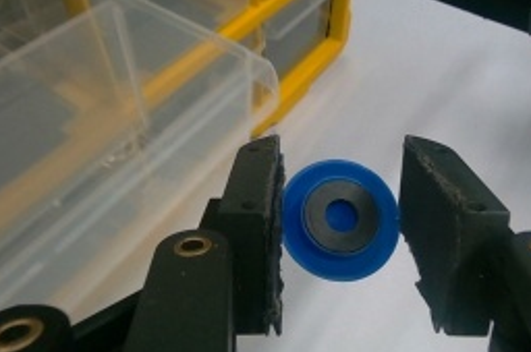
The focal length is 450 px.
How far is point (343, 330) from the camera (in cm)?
29.0
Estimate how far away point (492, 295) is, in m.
0.07
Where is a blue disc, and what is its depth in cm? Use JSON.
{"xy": [341, 206], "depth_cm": 9.1}
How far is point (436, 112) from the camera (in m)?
0.43
